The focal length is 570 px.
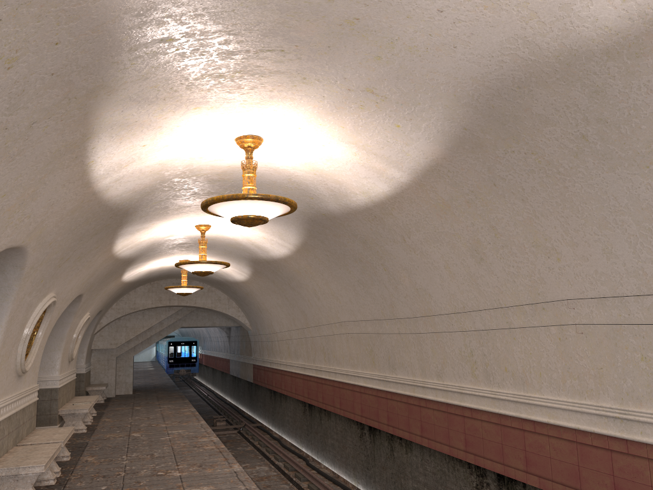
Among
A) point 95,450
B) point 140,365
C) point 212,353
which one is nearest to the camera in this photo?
point 95,450

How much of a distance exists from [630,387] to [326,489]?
23.2ft

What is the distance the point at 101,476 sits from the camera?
8151 millimetres

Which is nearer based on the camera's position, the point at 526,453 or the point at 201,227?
the point at 526,453

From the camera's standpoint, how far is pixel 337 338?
1166 centimetres

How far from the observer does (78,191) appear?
5605mm

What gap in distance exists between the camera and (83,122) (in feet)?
13.8

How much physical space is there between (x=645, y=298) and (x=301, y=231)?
5844mm

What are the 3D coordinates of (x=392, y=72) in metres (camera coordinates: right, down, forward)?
(0.52, -1.35, 4.43)

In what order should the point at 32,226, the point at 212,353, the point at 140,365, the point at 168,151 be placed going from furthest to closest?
the point at 140,365 > the point at 212,353 > the point at 168,151 > the point at 32,226

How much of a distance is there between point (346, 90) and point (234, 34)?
1.26 metres

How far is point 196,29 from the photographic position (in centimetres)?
366

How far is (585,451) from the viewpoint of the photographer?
17.2 feet

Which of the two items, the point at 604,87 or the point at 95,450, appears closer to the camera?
the point at 604,87

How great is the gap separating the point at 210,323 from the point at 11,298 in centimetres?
1589

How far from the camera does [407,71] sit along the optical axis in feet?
14.3

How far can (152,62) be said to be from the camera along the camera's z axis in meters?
3.88

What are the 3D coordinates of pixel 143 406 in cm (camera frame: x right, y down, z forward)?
(-544, 480, 1685)

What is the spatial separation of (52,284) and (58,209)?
110 inches

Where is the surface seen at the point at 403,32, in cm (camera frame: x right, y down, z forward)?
(53, -147, 391)

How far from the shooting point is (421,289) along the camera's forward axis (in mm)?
7677

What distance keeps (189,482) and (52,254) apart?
3527mm

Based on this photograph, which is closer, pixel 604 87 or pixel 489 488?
pixel 604 87
